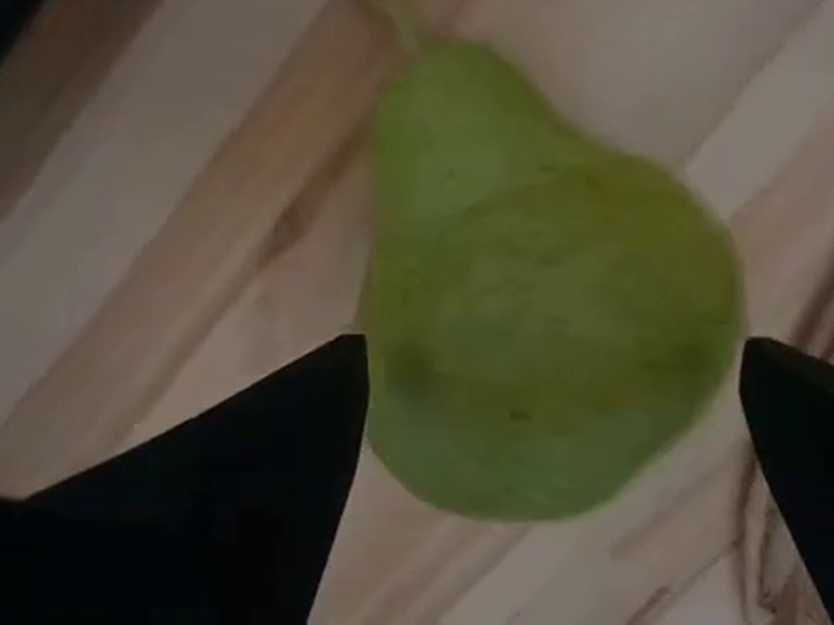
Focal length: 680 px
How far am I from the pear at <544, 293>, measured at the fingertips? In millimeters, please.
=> 14 millimeters.
